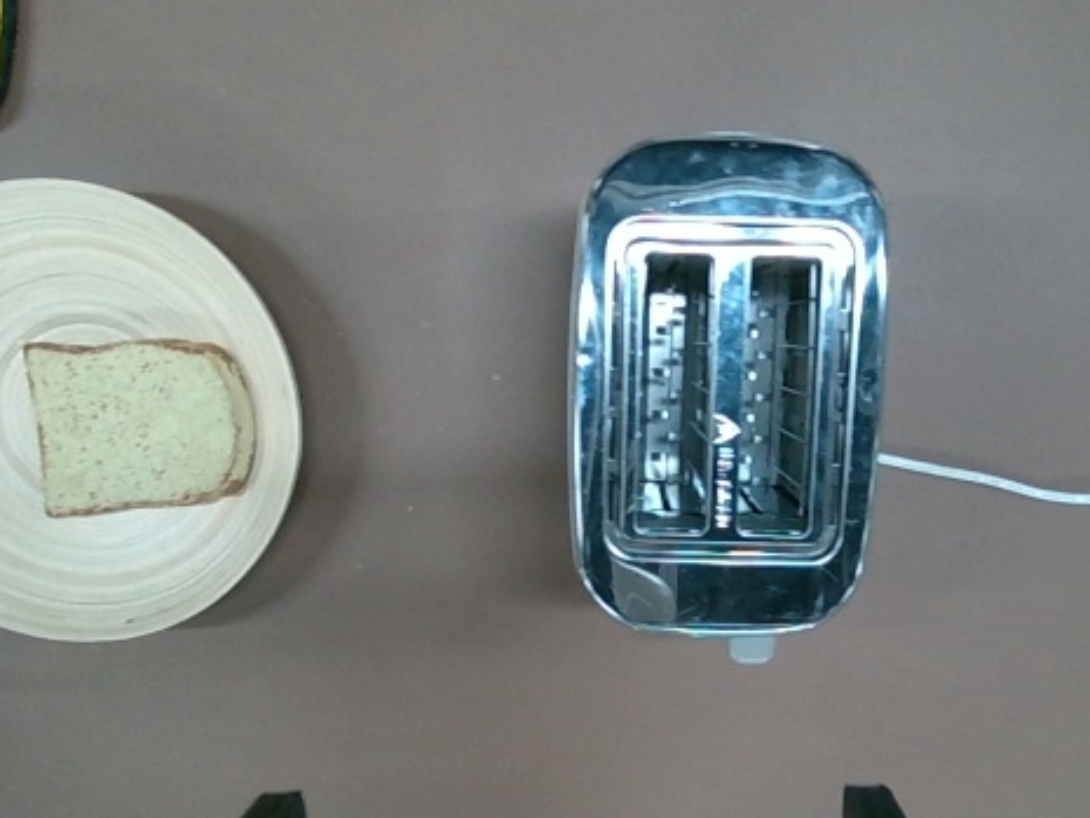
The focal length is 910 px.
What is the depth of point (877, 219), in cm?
43.7
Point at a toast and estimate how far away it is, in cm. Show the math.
Location: (137, 427)
Opposite edges: (38, 431), (255, 412)
Size in the image = sqrt((255 - 38)^2 + (431 - 412)^2) = 218 px
True size ≈ 14.7 cm
Distance = focal length * true size / size in the image = 910 * 14.7 / 218 = 61.4 cm
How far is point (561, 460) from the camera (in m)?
0.636
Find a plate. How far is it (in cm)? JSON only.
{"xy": [92, 577], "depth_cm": 61.7}
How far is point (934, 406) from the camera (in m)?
0.633
